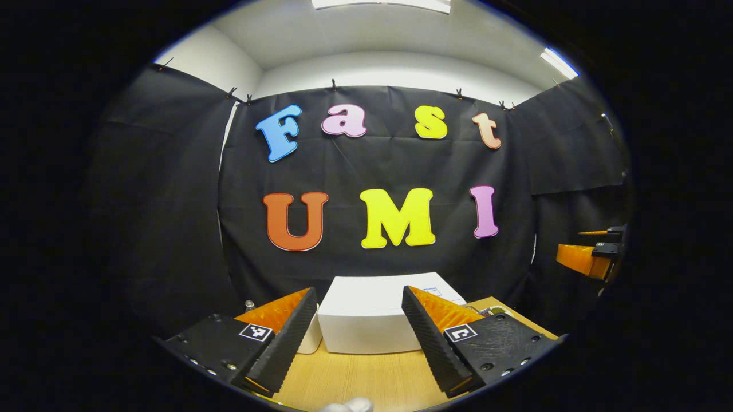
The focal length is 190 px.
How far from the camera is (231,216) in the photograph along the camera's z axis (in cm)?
67.7

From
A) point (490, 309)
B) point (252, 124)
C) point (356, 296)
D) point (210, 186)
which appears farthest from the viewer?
point (252, 124)

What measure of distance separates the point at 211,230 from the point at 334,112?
2.783ft

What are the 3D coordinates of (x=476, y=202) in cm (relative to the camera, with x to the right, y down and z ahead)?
(53.0, -3.3, 75.2)

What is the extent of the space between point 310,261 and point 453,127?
1022 millimetres

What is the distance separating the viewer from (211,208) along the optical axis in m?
0.60

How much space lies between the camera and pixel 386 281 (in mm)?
559

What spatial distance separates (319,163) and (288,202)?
0.763 feet

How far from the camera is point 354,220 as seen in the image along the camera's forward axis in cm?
75.0

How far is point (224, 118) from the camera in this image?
0.62 metres

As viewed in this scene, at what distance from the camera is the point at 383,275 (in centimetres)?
74.0

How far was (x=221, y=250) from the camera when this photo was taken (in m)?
0.63

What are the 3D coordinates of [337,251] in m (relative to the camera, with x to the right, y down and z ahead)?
(-0.115, 0.199, 0.732)

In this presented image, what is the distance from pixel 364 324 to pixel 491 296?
0.82 meters

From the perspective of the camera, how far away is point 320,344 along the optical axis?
0.44m

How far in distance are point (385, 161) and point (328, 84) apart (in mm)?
622

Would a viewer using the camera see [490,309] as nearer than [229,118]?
Yes

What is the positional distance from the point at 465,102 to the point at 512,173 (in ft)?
1.84

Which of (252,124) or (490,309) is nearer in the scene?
(490,309)

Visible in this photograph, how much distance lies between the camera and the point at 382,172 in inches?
30.50

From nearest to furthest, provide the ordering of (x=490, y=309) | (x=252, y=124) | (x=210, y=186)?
(x=490, y=309)
(x=210, y=186)
(x=252, y=124)

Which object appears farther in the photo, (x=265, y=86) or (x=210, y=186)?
(x=265, y=86)

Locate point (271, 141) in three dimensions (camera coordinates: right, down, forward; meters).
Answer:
(-0.445, -0.368, 0.736)
